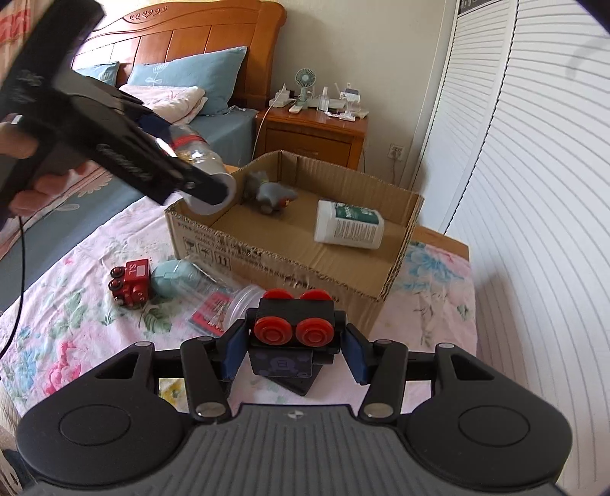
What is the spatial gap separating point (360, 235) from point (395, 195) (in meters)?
0.123

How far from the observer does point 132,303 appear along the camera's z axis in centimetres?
28.2

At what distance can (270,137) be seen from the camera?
1165 mm

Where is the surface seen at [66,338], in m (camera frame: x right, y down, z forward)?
(-0.262, 0.088, 0.237)

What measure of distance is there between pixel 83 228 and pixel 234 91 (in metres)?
1.060

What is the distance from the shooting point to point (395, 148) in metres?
1.420

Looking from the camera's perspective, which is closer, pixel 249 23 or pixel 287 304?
pixel 287 304

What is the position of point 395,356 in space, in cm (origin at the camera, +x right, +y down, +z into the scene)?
(3.2, 3.1, 8.6)

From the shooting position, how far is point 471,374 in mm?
71

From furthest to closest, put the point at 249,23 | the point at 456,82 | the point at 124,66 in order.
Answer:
1. the point at 124,66
2. the point at 249,23
3. the point at 456,82

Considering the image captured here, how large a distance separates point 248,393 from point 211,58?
4.514 ft

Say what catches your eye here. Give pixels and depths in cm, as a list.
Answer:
- blue pillow [190,76]: 104.2 cm
- wooden headboard [198,41]: 109.7 cm
- flowered pink sheet [76,324]: 25.3 cm

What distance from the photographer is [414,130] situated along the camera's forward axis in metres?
1.325

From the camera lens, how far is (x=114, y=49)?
3.793 feet

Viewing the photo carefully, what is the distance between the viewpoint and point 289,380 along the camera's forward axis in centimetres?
24.1

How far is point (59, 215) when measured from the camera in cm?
52.5

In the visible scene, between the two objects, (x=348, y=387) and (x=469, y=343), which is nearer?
(x=348, y=387)

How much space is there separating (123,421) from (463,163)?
964 mm
